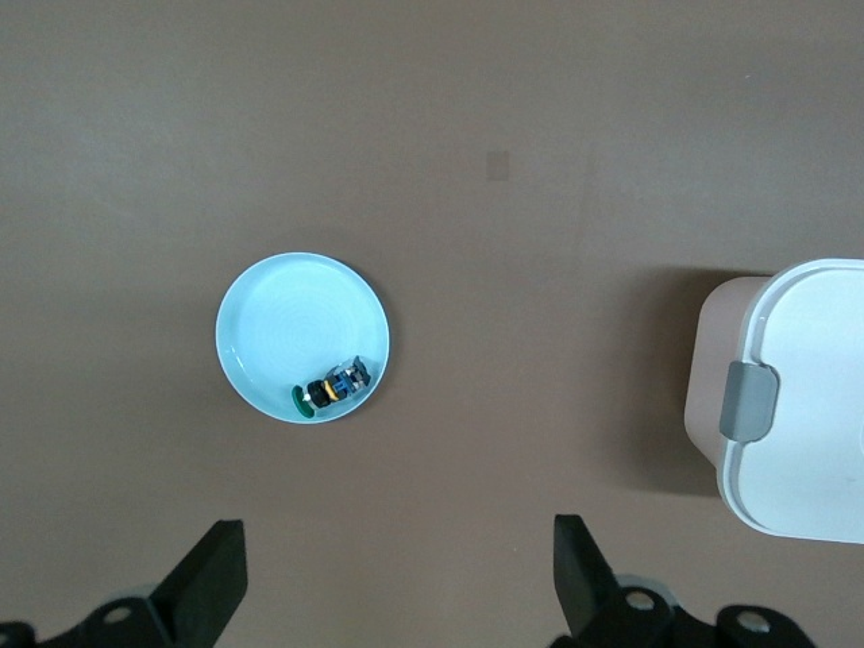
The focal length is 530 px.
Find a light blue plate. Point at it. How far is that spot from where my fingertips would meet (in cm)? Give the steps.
Where the fingertips would meet: at (403, 527), depth: about 16.4 cm
Light blue plate: at (299, 313), depth: about 56.6 cm
Forward = object depth - fingertip depth = 56.6 - 16.4 = 40.2 cm
Right of the fingertips: about -13.8 cm
Down from the fingertips: about -8.0 cm
Distance = sqrt(forward^2 + right^2 + down^2) = sqrt(40.2^2 + (-13.8)^2 + (-8.0)^2) = 43.2 cm
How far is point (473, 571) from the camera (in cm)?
62.0
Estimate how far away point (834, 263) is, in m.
0.401
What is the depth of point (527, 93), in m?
0.524
